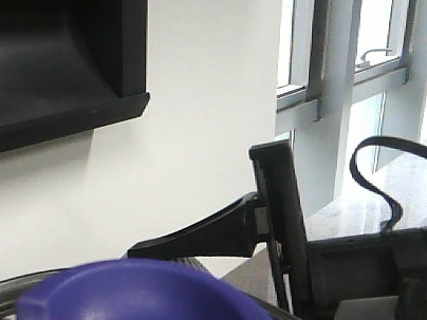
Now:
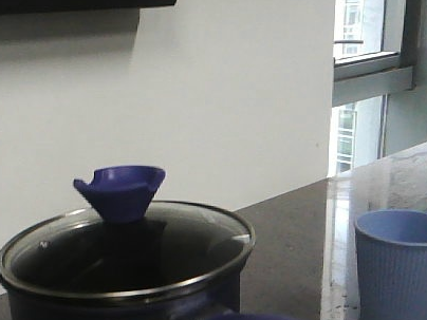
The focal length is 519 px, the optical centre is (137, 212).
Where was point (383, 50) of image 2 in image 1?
[290, 83]
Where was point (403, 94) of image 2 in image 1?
[309, 126]
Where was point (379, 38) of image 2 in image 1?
[287, 73]
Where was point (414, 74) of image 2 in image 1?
[319, 106]
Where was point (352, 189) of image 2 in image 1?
hidden
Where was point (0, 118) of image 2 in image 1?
out of view
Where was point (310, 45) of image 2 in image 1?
[255, 120]
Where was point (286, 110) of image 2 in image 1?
[234, 185]
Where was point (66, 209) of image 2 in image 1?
out of view
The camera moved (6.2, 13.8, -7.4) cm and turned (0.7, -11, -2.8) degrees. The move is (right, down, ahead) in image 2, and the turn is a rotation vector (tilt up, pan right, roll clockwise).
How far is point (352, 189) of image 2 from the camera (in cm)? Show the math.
Match in image 1: hidden, so can't triangulate
Depth by eye ≈ 85.0 cm
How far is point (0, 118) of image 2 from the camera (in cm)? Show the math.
Match in image 1: out of view, so can't triangulate
Depth by eye ≈ 54.0 cm
